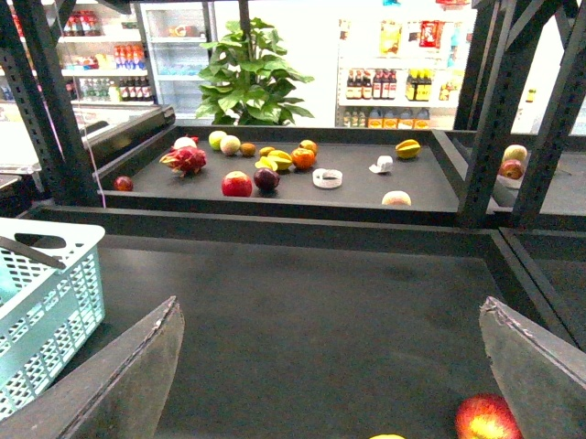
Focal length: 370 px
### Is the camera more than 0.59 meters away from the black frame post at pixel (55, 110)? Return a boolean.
True

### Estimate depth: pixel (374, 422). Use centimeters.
51.4 centimeters or so.

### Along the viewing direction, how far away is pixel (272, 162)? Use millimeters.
About 1275 millimeters from the camera.

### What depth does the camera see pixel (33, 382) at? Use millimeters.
Pixel (33, 382) sits about 539 millimeters away.

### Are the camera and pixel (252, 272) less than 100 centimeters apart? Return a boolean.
True

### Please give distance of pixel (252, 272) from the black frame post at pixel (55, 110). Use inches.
My estimate is 24.0 inches.

